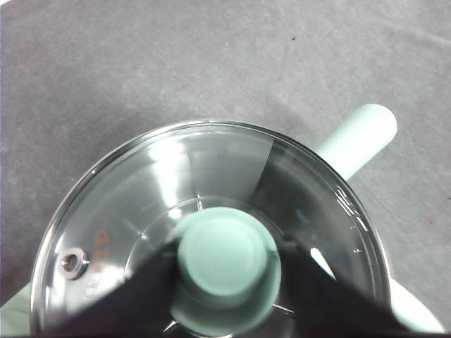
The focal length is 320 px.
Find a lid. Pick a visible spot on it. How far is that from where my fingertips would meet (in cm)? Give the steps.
Where the fingertips would meet: at (233, 246), depth ≈ 12.3 cm
Lid: at (275, 190), depth ≈ 17.8 cm
Forward = object depth - fingertip depth = 17.8 - 12.3 = 5.5 cm
Right of the fingertips ≈ 2.4 cm
Down from the fingertips ≈ -1.8 cm
Straight-line distance = √(forward² + right² + down²) = √(5.5² + 2.4² + (-1.8)²) = 6.3 cm
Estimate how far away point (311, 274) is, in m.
0.09
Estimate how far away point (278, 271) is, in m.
0.12
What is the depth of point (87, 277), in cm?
14.7
